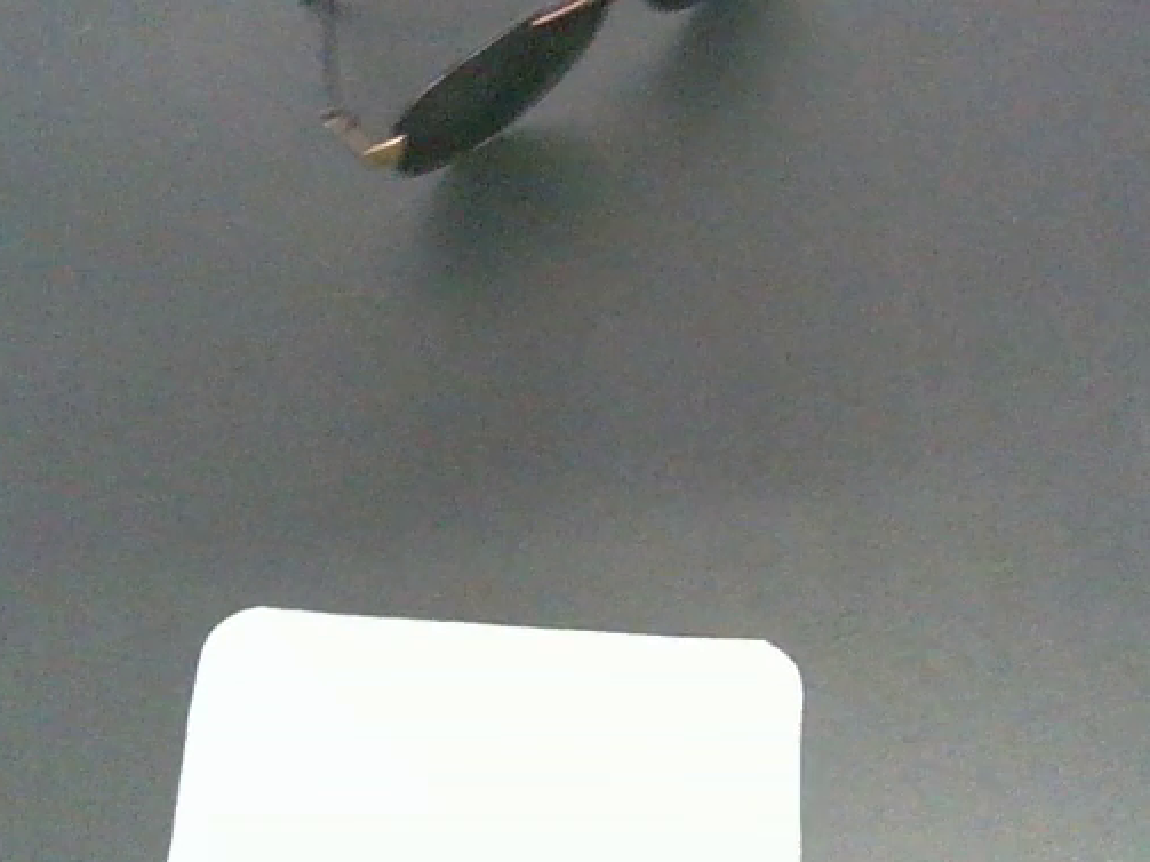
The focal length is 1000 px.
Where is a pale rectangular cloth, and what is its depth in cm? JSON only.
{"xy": [483, 783], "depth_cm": 22.0}
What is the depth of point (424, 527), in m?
0.23
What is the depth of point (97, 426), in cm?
23.7
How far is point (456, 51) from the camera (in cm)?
26.9
